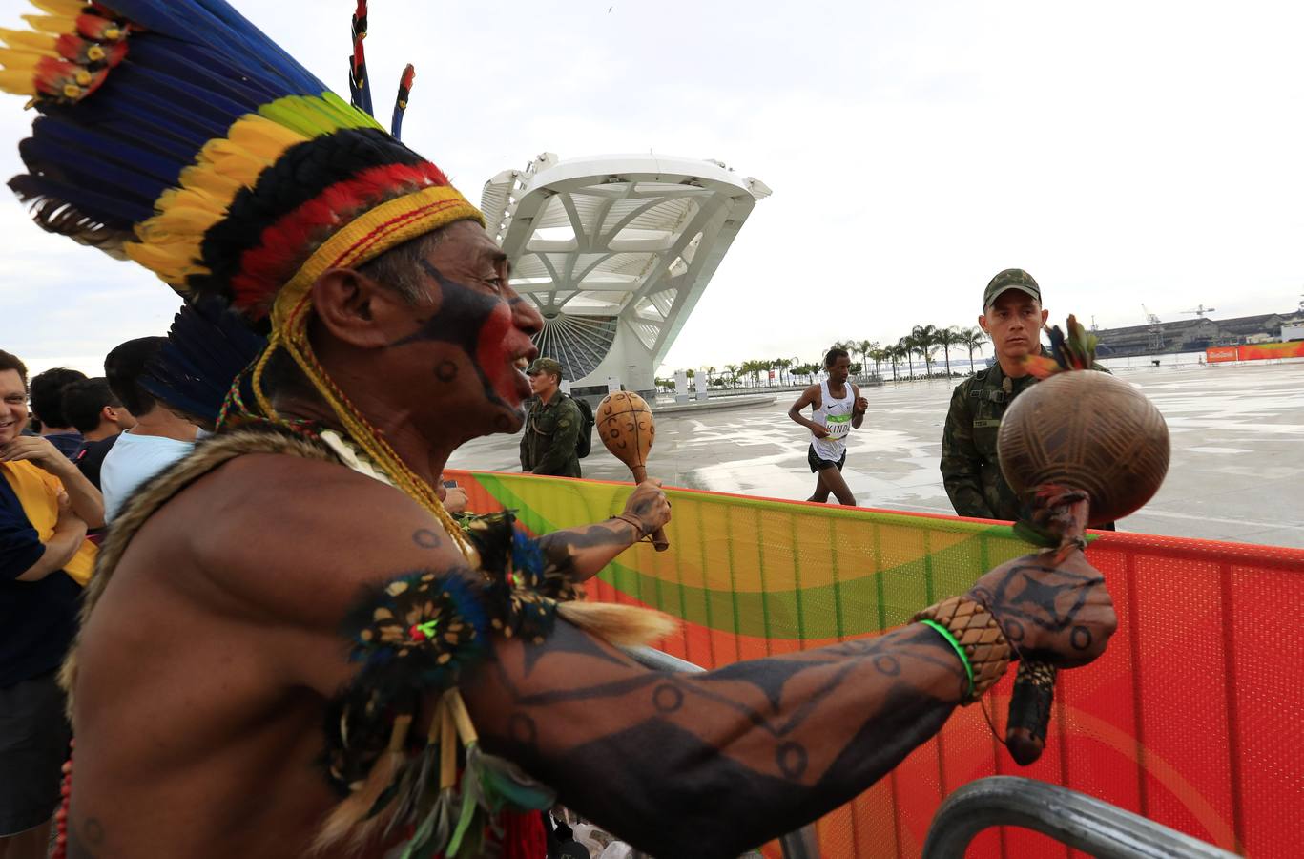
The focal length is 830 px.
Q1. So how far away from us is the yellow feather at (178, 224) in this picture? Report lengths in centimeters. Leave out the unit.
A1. 76.6

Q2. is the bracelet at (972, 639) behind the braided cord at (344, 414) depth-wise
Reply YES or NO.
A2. NO

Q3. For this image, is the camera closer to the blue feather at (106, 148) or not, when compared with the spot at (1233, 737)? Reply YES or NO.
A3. YES

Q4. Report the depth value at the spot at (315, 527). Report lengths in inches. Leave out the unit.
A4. 22.6

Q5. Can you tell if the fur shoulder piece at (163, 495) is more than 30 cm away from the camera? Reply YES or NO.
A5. YES

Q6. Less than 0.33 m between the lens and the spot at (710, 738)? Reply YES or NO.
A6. NO

